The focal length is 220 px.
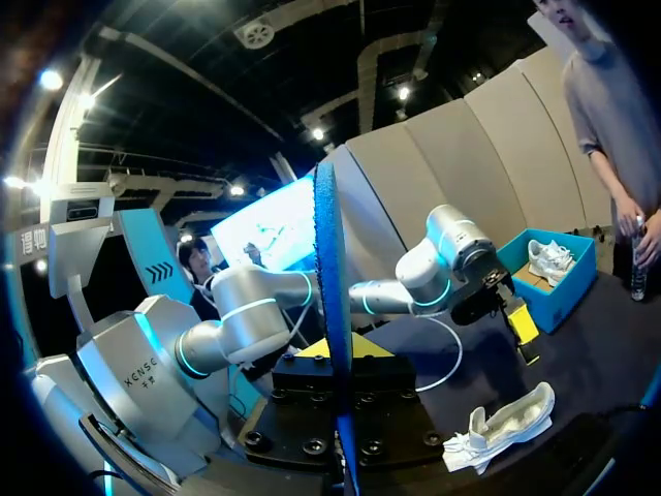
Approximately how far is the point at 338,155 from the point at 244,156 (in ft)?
13.618

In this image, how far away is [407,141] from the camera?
1.833 m

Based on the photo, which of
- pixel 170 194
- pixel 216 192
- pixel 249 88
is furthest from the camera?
pixel 216 192

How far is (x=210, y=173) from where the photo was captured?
4.446 meters

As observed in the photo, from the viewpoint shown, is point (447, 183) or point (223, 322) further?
point (447, 183)

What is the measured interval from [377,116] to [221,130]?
3778 millimetres

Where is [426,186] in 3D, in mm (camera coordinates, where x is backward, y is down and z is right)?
(-1873, -634, 757)

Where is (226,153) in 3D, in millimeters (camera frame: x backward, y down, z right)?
(-4219, -2396, -2822)

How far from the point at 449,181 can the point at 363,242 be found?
1.060 meters

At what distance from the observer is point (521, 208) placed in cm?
178.5

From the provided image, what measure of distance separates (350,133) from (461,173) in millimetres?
4284

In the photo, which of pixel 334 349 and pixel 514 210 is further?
pixel 514 210

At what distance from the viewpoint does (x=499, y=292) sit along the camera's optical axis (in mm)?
256

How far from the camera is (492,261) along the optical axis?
11.56 inches

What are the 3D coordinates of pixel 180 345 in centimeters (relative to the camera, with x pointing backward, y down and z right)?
(-37.0, 21.6, -39.0)

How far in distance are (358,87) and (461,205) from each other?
4045 mm

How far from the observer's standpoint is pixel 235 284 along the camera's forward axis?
36.7cm

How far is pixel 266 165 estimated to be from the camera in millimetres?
5268

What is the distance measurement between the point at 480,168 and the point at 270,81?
12.537ft

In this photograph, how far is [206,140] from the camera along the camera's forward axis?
345.1cm

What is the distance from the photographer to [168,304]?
1.363ft

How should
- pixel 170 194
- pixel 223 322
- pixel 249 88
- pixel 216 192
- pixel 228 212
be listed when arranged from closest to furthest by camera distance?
pixel 223 322
pixel 249 88
pixel 170 194
pixel 216 192
pixel 228 212

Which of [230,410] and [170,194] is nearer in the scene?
[230,410]
